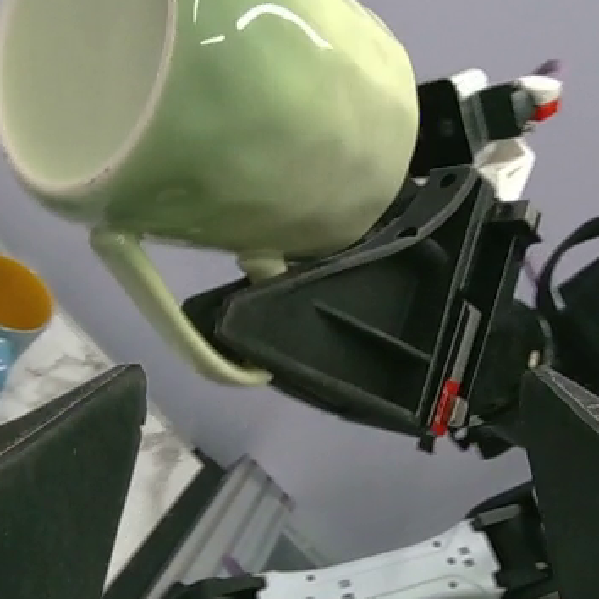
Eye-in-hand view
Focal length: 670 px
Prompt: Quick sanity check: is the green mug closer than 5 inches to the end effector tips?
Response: yes

